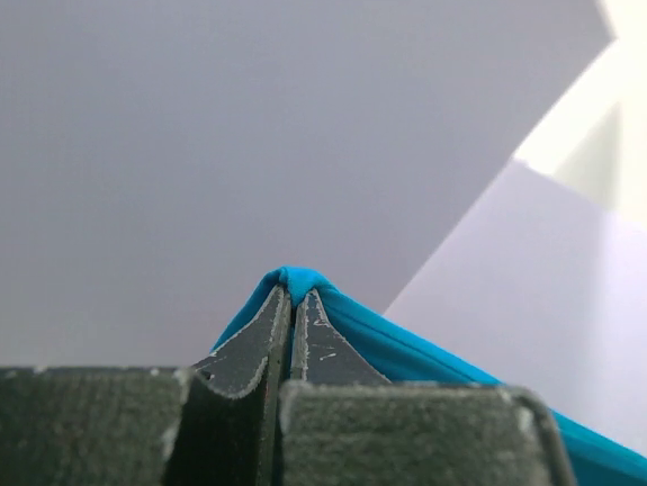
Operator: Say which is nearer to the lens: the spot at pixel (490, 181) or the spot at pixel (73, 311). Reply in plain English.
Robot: For the spot at pixel (490, 181) versus the spot at pixel (73, 311), closer to the camera is the spot at pixel (73, 311).
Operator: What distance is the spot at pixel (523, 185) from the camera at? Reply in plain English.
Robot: The depth at the spot at pixel (523, 185) is 102.3 cm.
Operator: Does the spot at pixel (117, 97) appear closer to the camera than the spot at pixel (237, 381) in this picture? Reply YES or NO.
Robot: NO
